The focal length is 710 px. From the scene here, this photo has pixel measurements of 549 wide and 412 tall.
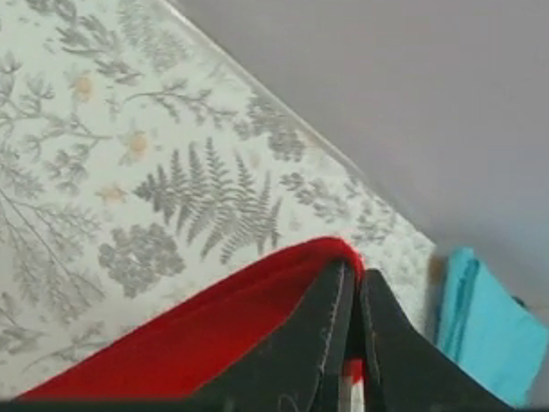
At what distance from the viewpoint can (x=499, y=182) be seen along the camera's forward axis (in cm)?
71.5

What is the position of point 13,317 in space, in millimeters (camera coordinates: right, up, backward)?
(-163, -70, -467)

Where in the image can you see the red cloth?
(184, 340)

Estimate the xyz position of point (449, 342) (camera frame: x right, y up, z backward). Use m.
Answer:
(0.197, -0.154, -0.781)

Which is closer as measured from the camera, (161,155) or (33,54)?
(33,54)

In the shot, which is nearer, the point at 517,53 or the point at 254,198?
the point at 517,53

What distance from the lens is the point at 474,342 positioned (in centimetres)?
79.4

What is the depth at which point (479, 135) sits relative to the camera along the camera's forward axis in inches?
25.57

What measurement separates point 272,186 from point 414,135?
0.496 ft

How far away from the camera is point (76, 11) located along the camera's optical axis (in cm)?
51.5

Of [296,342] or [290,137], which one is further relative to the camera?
[290,137]

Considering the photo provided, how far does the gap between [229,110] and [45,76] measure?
0.548 ft

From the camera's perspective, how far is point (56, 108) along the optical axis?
49.8cm

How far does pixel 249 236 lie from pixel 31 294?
0.655ft

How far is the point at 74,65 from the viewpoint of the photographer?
0.51 m

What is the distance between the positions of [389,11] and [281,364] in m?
0.48

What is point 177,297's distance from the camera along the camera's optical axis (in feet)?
1.84

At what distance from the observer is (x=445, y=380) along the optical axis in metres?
0.08
